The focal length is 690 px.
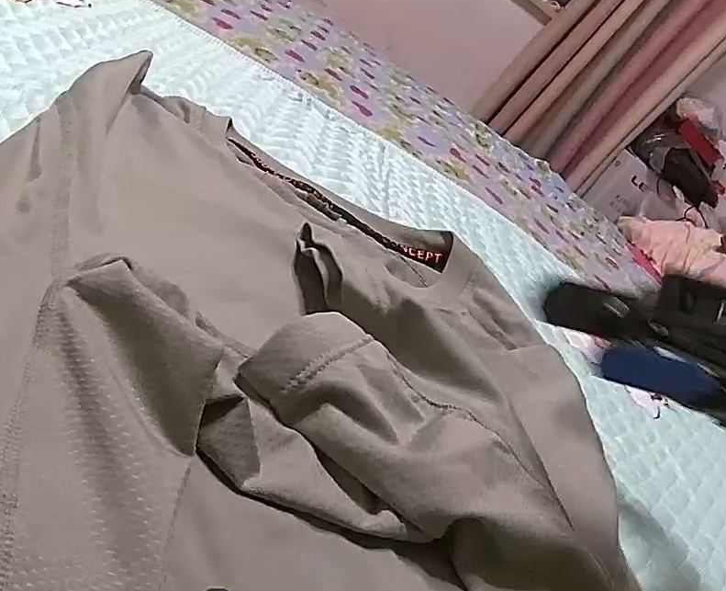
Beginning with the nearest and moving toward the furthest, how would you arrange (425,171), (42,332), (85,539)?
(85,539) < (42,332) < (425,171)

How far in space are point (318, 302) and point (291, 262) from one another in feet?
0.077

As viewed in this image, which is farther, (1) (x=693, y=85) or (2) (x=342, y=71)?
(1) (x=693, y=85)

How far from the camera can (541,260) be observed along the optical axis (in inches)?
24.74

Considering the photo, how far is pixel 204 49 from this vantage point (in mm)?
520

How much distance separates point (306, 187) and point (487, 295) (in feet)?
0.389

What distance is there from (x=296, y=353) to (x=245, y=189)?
0.140 metres

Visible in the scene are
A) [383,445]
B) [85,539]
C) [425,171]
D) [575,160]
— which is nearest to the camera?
[85,539]

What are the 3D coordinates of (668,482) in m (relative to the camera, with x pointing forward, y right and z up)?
(0.380, 0.187, -0.110)

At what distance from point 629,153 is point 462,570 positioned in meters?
2.170

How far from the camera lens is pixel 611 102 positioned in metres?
2.108

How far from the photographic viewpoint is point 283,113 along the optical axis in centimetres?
49.4

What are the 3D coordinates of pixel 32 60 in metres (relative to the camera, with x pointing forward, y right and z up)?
(0.314, -0.172, 0.128)

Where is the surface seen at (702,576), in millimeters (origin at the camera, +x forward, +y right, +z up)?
(303, 175, -141)

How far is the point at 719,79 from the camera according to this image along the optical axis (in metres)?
2.210

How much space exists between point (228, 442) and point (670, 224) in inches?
56.30

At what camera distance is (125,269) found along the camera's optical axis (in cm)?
17.3

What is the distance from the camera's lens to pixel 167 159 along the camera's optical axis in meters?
0.287

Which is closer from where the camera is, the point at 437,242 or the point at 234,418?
the point at 234,418

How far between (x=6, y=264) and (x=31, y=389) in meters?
0.046

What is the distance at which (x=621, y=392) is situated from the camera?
0.465m

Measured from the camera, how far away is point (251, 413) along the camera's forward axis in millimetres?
186

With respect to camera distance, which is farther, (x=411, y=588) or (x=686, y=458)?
(x=686, y=458)
